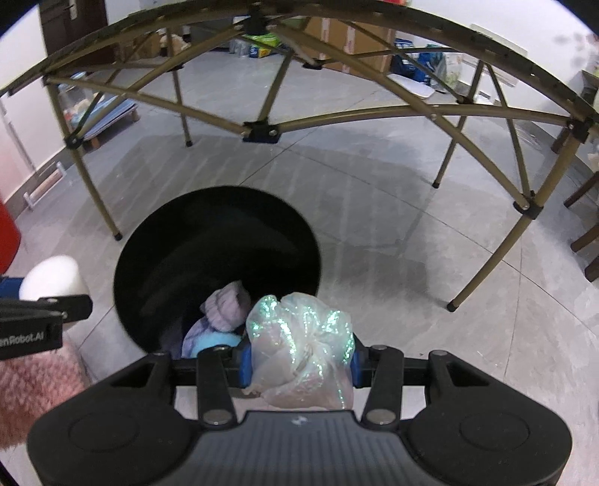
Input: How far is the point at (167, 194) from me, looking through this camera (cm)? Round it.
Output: 70
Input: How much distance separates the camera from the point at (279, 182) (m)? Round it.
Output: 0.73
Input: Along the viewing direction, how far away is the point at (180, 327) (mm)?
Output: 417
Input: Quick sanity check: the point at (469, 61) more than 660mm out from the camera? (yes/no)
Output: yes
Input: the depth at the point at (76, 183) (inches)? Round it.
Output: 29
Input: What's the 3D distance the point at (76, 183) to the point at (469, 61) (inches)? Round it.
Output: 93
